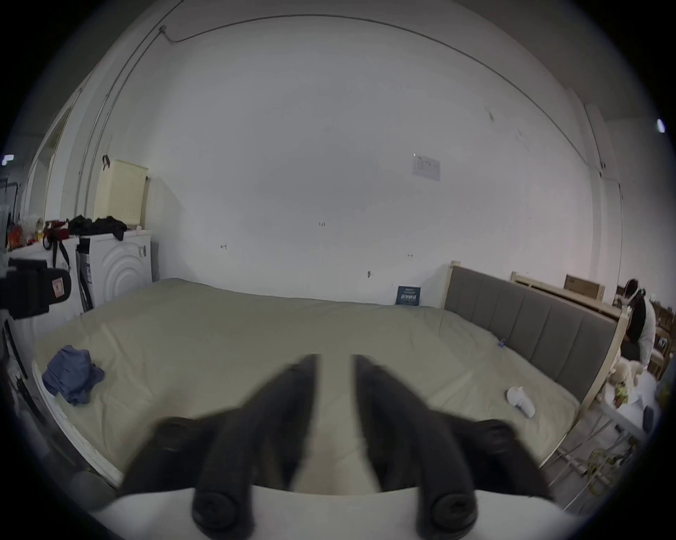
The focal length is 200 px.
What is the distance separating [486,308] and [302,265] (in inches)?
43.44

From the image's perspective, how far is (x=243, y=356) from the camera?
54.7 cm

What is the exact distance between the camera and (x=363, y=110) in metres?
1.096

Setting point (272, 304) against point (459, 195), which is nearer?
point (272, 304)

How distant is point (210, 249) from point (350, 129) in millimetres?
1236

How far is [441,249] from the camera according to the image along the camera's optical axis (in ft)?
4.321

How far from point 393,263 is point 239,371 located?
43.23 inches

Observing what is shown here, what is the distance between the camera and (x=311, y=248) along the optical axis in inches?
48.51

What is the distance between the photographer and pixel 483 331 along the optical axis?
0.808 m

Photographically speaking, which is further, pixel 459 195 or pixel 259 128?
pixel 459 195

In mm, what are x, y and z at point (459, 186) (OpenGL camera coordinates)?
(916, 631, -1246)

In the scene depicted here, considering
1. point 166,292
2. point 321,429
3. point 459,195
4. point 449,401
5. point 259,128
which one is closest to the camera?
point 321,429

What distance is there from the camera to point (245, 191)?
113.2 cm

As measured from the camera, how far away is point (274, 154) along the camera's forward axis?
110.6 centimetres

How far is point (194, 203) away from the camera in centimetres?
110.5

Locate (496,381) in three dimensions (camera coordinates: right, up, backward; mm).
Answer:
(546, -385, -474)

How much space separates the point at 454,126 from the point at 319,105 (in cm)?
106.2

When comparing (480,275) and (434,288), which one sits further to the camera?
(434,288)

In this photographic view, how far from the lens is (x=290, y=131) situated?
1085mm

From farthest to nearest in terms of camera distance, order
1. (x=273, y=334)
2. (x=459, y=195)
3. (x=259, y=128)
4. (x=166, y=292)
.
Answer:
(x=459, y=195), (x=259, y=128), (x=166, y=292), (x=273, y=334)

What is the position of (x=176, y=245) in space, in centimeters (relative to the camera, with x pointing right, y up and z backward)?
(-117.1, 18.3, -114.0)

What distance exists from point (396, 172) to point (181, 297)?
1.506 metres

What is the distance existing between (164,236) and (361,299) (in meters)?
1.534
